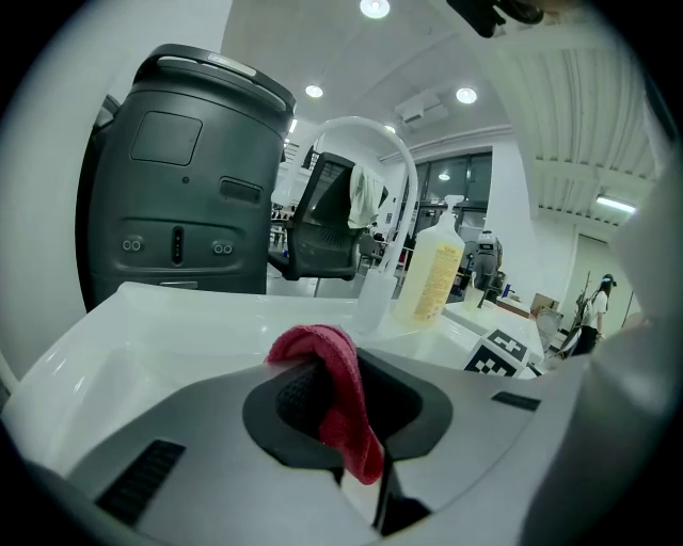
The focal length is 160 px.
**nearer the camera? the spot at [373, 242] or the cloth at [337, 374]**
I'd say the cloth at [337, 374].

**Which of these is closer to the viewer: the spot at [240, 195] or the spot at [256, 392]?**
Pretty sure it's the spot at [256, 392].

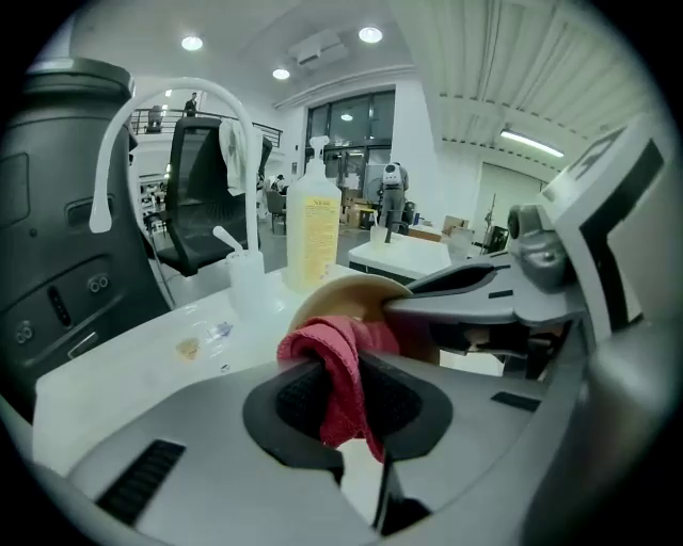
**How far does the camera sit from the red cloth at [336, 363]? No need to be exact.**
83 millimetres from the camera.

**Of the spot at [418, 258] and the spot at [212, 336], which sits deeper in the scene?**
The more distant is the spot at [418, 258].

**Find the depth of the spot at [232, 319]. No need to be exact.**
Approximately 244 millimetres.

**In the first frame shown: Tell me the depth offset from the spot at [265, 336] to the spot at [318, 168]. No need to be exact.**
The spot at [318, 168] is farther by 404 millimetres.

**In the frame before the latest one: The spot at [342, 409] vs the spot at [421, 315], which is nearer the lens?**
The spot at [342, 409] is the nearer one.

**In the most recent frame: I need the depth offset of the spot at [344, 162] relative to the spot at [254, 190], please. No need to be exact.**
About 4645 millimetres further away.

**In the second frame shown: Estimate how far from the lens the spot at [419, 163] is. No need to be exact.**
3659 millimetres from the camera.

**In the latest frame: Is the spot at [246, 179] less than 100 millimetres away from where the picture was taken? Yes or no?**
no

